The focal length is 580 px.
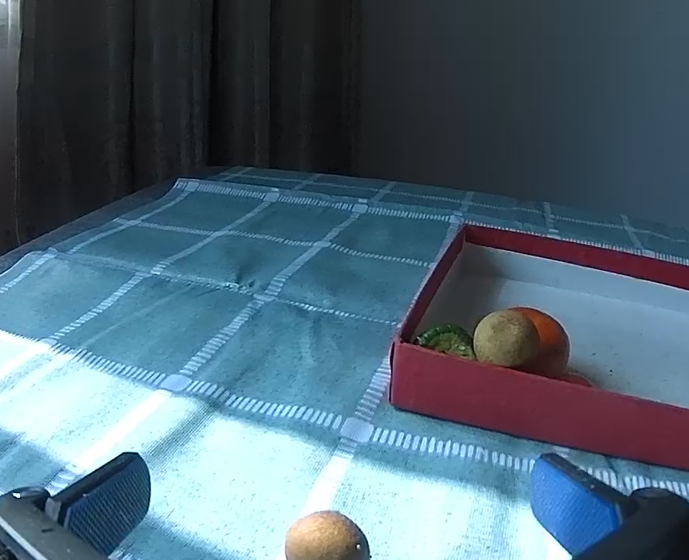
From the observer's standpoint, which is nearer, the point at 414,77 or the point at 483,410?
the point at 483,410

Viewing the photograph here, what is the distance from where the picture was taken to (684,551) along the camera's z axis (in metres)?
0.08

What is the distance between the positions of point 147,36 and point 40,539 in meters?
0.85

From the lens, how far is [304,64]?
1.17 meters

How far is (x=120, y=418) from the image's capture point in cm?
23.5

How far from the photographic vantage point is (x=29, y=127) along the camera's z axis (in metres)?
0.71

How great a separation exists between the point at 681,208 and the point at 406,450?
1068 millimetres

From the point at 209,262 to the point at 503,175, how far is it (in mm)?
958

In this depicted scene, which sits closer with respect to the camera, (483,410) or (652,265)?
(483,410)

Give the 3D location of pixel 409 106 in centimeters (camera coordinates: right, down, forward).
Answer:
(14.8, -39.8, 128.3)

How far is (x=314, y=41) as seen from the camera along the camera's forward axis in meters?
1.18

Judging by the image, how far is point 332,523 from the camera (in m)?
0.16

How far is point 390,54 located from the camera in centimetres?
126.3

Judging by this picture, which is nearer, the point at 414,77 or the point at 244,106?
the point at 244,106

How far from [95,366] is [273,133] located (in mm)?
966

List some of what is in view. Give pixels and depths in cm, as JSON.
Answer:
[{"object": "small brown fruit", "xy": [327, 552], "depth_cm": 15.2}]

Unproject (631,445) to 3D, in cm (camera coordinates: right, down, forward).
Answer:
(12.3, 6.9, 21.9)

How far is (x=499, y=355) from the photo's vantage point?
0.24 m
